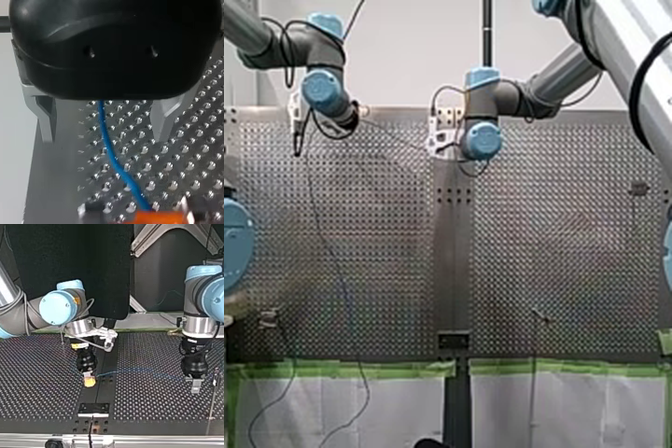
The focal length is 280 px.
distance camera the spot at (7, 175)
Report lengths in inches. Tell me briefly.
Answer: The spot at (7, 175) sits about 11 inches away.
Tell me the distance from the camera to the spot at (147, 109). Report lengths in inches. Tell me briefly.
Answer: Roughly 13 inches.
distance camera the spot at (44, 147)
Report lengths in inches. Tell me briefly.
Answer: About 11 inches from the camera.
From where the camera stands, is the spot at (196, 183) or the spot at (9, 77) closer? Tell me briefly.
Answer: The spot at (196, 183) is closer.
Please report the distance between the lens and the spot at (159, 169). Report lengths in inches. Tell me briefly.
Answer: Close to 11 inches.
What distance separates the spot at (44, 147) from the spot at (9, 77)? Report lengths in inches. Tell me briefly.
Answer: Close to 7 inches.
